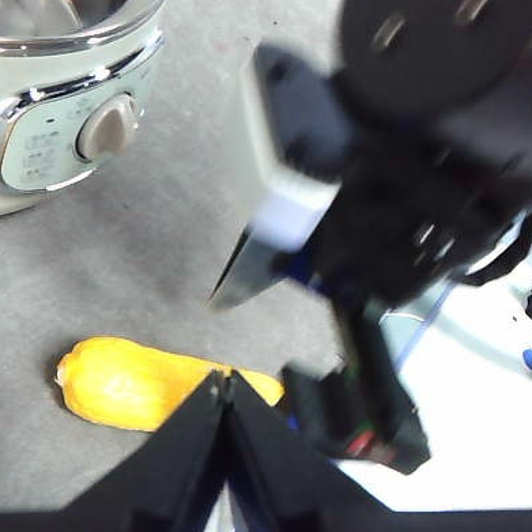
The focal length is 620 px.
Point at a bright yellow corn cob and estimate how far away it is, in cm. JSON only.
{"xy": [134, 385], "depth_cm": 31.5}
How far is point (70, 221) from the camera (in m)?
0.383
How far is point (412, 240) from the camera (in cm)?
20.8
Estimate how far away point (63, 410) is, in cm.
32.3
